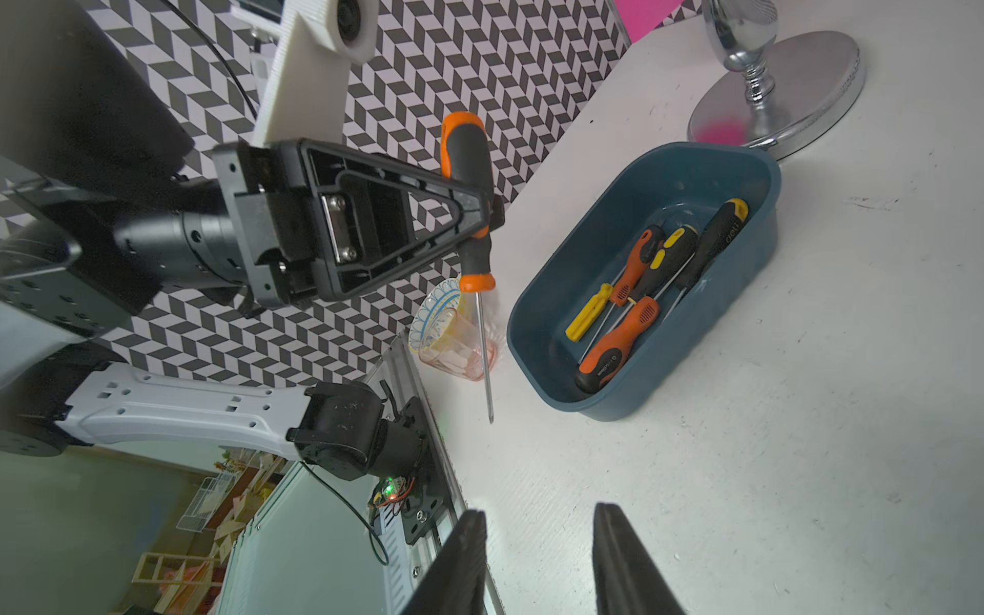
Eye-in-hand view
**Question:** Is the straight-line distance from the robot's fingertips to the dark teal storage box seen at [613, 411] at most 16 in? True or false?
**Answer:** true

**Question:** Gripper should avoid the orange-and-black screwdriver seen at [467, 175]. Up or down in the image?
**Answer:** down

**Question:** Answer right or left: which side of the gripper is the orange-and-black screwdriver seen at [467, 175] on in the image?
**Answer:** left

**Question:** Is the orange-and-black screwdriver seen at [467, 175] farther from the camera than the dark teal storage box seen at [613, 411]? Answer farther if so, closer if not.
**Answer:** closer

